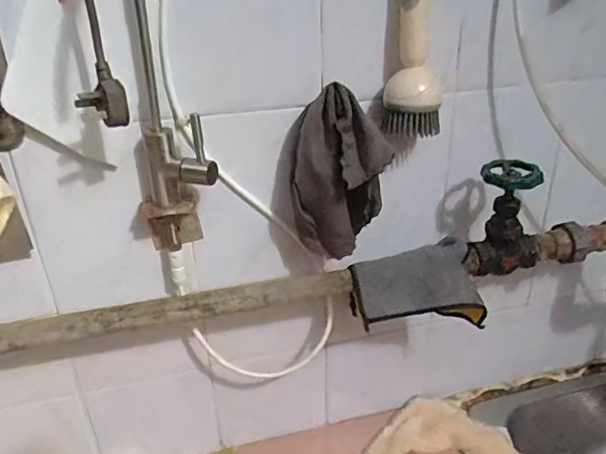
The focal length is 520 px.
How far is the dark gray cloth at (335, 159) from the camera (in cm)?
49.7
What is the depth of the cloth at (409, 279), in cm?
55.3
